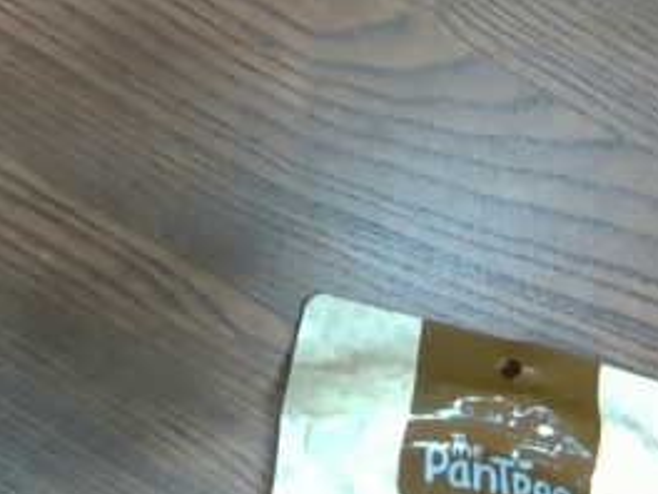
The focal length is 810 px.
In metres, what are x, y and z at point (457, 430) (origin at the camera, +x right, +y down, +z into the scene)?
(0.044, 0.064, 0.295)

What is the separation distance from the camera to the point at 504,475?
0.293 metres

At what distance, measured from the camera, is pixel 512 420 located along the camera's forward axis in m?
0.300

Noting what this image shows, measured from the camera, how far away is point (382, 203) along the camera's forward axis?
1.012 feet

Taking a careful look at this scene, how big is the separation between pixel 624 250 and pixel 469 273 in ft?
0.198

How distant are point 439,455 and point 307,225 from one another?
0.307 feet

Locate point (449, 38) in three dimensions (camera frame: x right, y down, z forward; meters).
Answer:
(0.045, -0.079, 0.310)

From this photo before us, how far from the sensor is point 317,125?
0.998 ft

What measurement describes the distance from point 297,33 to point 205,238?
0.084m

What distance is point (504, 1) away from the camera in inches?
12.29

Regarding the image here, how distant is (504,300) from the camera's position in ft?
1.039

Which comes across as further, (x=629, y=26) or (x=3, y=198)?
(x=629, y=26)

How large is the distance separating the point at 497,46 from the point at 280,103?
0.280 ft

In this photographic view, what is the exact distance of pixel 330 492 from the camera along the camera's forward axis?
293 mm

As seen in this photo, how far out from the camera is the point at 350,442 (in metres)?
0.292

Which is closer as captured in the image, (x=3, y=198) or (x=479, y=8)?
(x=3, y=198)

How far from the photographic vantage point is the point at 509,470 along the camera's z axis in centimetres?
29.4

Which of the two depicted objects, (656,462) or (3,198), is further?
(656,462)

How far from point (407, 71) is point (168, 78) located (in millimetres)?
90

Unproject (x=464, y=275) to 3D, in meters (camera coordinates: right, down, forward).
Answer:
(0.050, 0.010, 0.314)

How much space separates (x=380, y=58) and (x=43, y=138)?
130mm
